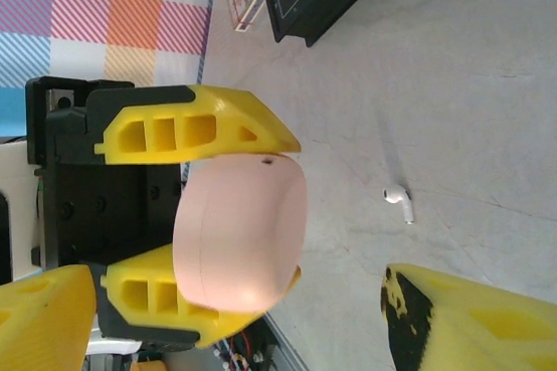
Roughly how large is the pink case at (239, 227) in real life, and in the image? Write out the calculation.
Actual span: about 4.2 cm
Edge pixels: (236, 311), (242, 154)
Span in the image = sqrt((242 - 236)^2 + (311 - 154)^2) = 157 px
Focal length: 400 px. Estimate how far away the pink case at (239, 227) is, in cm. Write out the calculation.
Depth = focal length * actual span / span in the image = 400 * 4.2 / 157 = 10.7 cm
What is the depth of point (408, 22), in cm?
30.9
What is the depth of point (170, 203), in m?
0.188
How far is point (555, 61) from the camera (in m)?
0.220
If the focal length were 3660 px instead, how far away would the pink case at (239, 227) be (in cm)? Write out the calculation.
Depth = focal length * actual span / span in the image = 3660 * 4.2 / 157 = 97.9 cm
